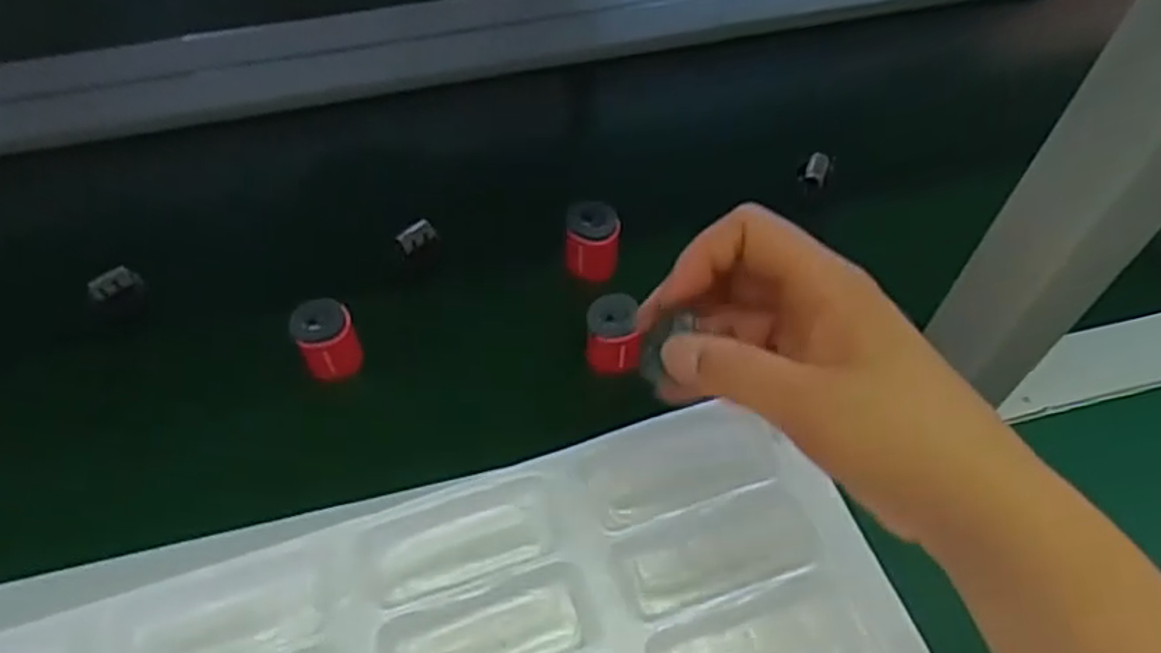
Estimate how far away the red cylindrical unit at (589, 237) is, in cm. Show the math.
Edge pixels: (593, 200), (593, 282)
True size: about 4.8 cm
Apparent size = 282 - 200 = 82 px
Focal length: about 840 px
Distance from the camera = focal length * true size / apparent size = 840 * 4.8 / 82 = 49.2 cm
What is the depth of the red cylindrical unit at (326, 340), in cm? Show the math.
Edge pixels: (311, 299), (341, 380)
True size: about 4.6 cm
Apparent size = sqrt((341 - 311)^2 + (380 - 299)^2) = 86 px
Distance from the camera = focal length * true size / apparent size = 840 * 4.6 / 86 = 44.9 cm
